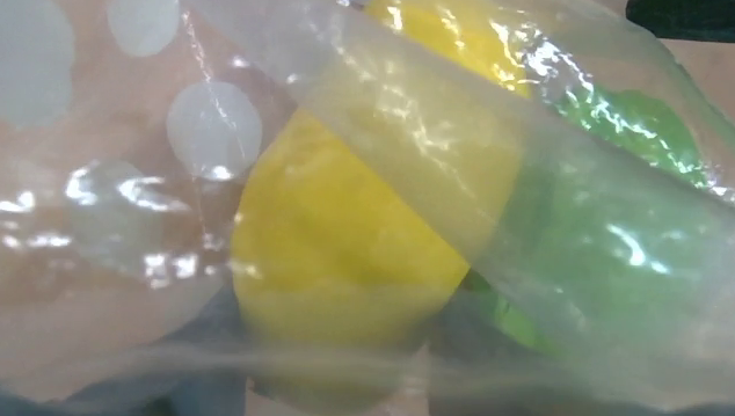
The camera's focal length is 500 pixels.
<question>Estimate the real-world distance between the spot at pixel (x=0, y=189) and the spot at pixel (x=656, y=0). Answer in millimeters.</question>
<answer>190</answer>
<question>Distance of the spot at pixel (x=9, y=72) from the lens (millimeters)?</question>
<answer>149</answer>
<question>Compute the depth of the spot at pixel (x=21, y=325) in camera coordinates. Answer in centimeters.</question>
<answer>14.7</answer>
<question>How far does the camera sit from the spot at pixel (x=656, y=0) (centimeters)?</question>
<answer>13.1</answer>
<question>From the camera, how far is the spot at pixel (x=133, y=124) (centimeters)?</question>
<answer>15.6</answer>
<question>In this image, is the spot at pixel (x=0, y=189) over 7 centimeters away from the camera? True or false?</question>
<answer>true</answer>
